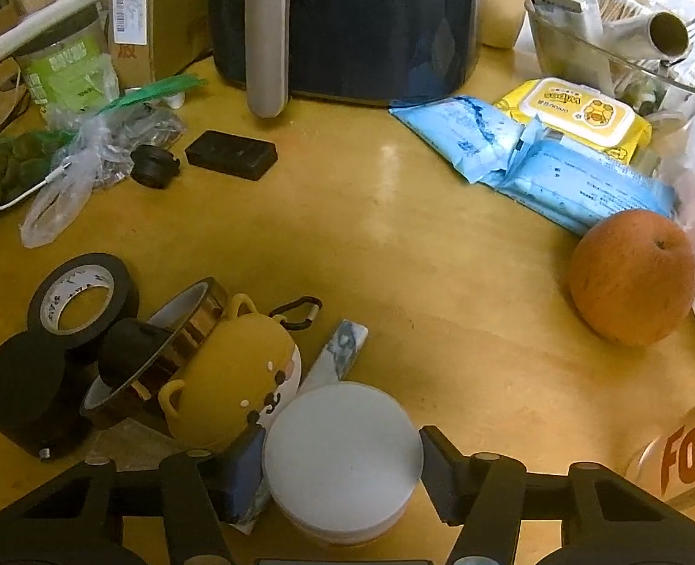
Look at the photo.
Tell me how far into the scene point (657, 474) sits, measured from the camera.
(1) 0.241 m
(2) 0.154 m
2
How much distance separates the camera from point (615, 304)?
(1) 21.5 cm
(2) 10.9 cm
1
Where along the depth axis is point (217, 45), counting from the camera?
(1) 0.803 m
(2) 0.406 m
2
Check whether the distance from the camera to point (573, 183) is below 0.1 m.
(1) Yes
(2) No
2
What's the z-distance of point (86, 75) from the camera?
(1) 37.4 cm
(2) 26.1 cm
1
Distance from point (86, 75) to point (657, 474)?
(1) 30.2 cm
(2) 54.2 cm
2
